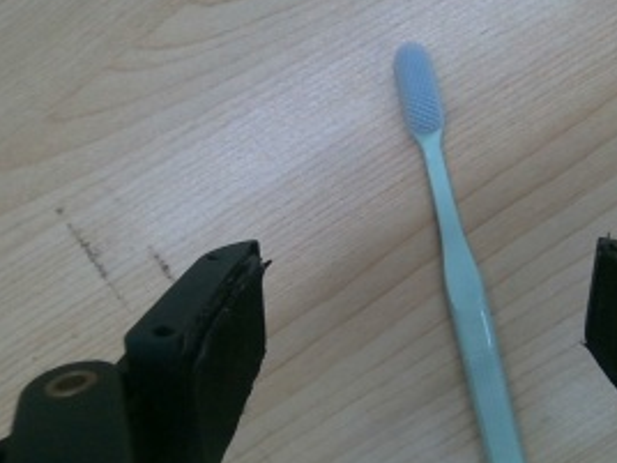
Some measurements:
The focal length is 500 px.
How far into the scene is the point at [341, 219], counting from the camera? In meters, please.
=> The camera sees the point at [341, 219] at a depth of 0.17 m.
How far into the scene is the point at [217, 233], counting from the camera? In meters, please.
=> The camera sees the point at [217, 233] at a depth of 0.18 m.
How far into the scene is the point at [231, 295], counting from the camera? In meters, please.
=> The camera sees the point at [231, 295] at a depth of 0.09 m.
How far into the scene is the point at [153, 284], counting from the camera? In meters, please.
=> The camera sees the point at [153, 284] at a depth of 0.19 m.
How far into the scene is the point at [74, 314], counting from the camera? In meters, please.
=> The camera sees the point at [74, 314] at a depth of 0.19 m.
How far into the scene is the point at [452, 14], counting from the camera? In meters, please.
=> The camera sees the point at [452, 14] at a depth of 0.15 m.
